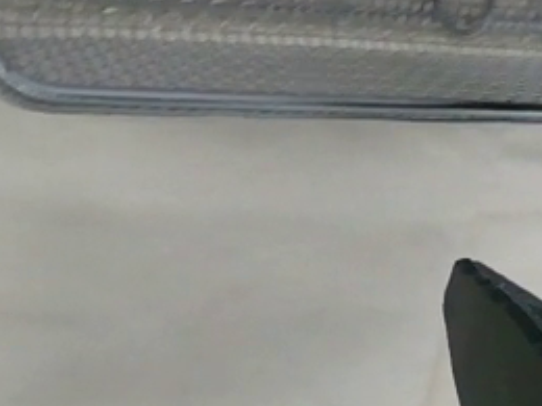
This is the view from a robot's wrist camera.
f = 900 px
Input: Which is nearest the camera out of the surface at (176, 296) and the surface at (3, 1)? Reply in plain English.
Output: It's the surface at (3, 1).
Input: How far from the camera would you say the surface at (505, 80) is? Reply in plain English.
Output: It's about 0.334 metres away.
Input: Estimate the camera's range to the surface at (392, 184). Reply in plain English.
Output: Looks like 0.340 metres.
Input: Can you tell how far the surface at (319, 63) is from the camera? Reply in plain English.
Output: About 0.292 metres from the camera.
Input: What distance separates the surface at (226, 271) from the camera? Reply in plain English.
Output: I'd estimate 0.325 metres.
